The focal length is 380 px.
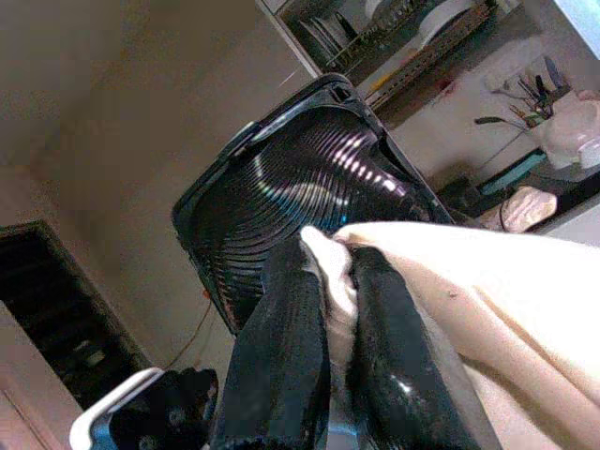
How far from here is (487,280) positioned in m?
0.083

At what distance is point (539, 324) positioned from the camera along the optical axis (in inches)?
3.00

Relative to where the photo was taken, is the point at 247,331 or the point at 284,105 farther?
the point at 284,105

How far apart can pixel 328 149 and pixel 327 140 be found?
0.67 inches

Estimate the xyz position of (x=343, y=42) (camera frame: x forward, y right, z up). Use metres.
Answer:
(1.307, 0.150, 0.614)

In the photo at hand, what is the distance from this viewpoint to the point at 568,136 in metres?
1.125

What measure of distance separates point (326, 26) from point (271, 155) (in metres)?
0.804

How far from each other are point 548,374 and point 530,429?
0.041 ft

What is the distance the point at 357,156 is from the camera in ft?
2.160

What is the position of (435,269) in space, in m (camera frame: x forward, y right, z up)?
(0.087, 0.031, -0.011)

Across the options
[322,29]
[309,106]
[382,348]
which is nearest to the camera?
[382,348]

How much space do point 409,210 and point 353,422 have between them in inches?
23.52

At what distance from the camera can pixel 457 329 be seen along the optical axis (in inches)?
3.32

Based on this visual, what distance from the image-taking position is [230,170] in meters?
0.752

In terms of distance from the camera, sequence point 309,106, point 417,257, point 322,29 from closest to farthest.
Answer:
point 417,257
point 309,106
point 322,29

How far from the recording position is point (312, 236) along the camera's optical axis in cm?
9.0

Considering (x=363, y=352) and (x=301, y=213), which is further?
(x=301, y=213)

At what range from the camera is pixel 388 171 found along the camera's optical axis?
2.124 ft

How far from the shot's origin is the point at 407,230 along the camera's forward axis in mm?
95

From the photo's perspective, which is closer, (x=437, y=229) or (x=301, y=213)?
(x=437, y=229)

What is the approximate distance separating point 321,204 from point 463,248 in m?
0.593

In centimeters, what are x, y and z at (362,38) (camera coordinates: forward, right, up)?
(129.5, 21.3, 62.2)
